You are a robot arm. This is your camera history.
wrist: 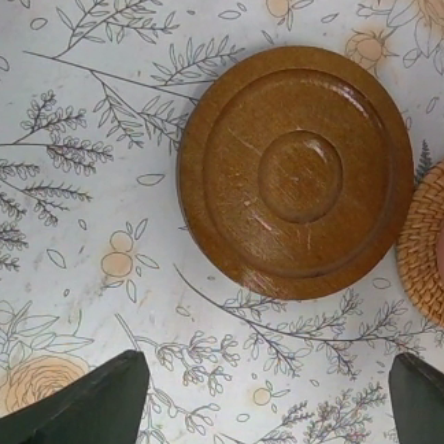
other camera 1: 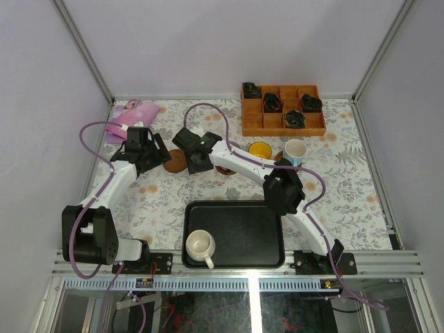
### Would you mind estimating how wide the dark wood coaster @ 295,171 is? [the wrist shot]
10.7 cm

